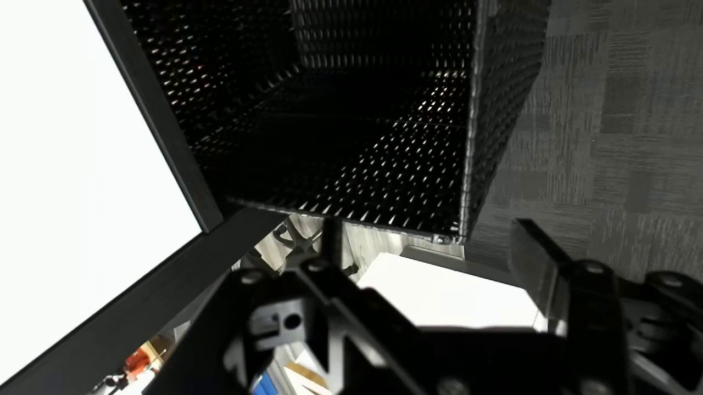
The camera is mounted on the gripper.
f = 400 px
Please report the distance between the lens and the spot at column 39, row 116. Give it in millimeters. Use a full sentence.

The z-distance from the camera to the spot at column 39, row 116 is 219 mm.

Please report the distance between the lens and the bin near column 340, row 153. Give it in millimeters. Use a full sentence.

The z-distance from the camera to the bin near column 340, row 153 is 352 mm.

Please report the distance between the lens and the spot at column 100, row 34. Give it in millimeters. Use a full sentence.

The z-distance from the camera to the spot at column 100, row 34 is 230 mm.

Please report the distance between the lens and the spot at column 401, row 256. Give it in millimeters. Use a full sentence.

The z-distance from the camera to the spot at column 401, row 256 is 2191 mm.

